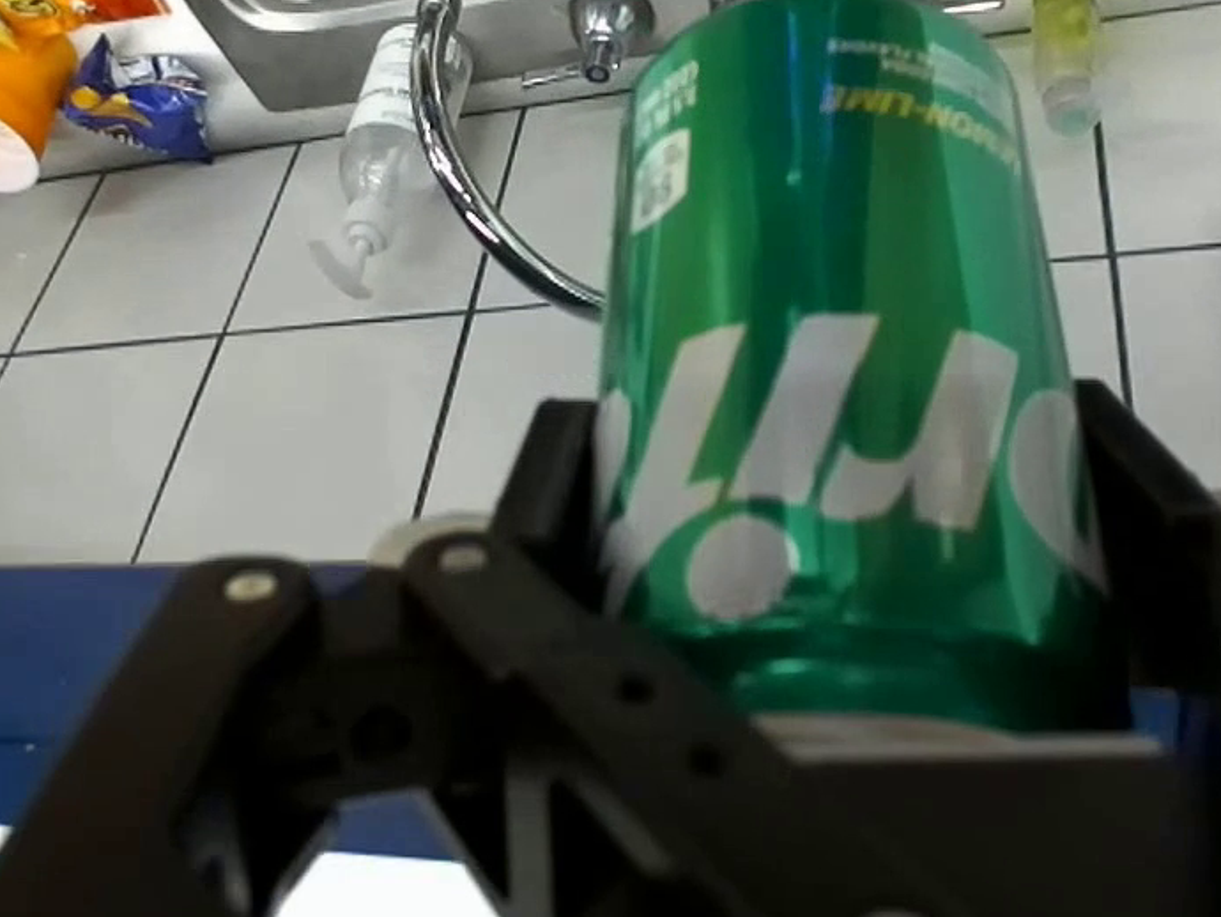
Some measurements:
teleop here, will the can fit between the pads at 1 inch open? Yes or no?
No

